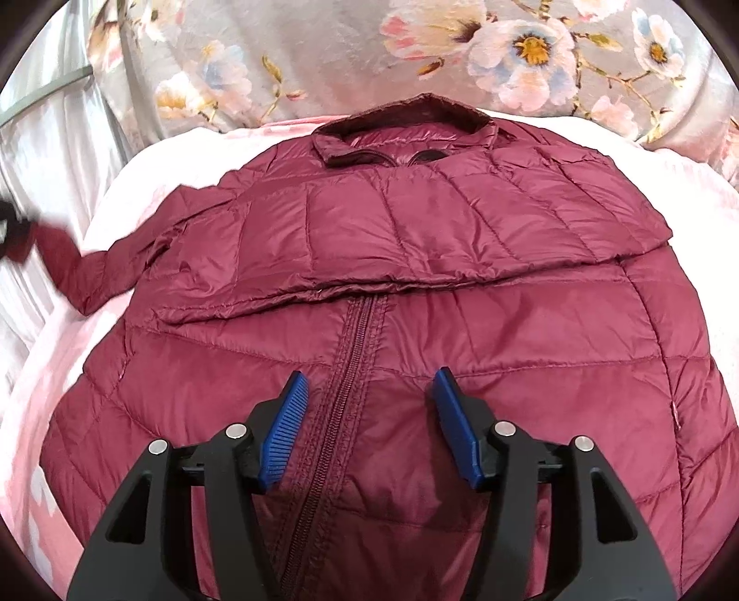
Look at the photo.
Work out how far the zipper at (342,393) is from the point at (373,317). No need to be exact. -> Close to 5 cm.
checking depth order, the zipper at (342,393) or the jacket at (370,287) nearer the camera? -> Going with the zipper.
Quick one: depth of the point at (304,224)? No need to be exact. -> The camera is 21 cm from the point at (304,224).
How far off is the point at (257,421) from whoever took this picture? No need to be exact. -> The point at (257,421) sits about 8 cm away.
